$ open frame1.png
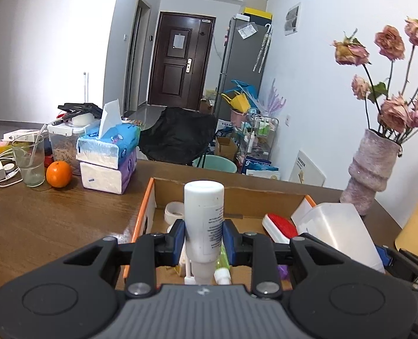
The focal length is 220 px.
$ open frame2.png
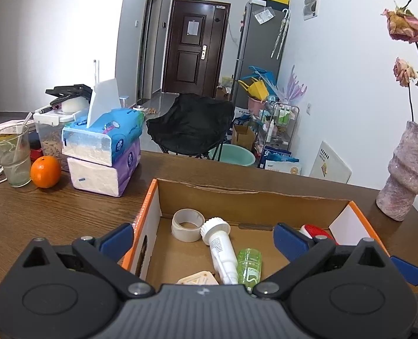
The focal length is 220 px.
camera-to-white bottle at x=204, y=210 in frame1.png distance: 13 cm.
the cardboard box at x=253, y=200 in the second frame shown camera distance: 32 cm.
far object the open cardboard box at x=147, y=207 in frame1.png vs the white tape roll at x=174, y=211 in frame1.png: The white tape roll.
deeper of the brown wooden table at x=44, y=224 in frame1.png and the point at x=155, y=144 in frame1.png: The point at x=155, y=144 in frame1.png.
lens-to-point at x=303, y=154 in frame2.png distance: 167 cm.
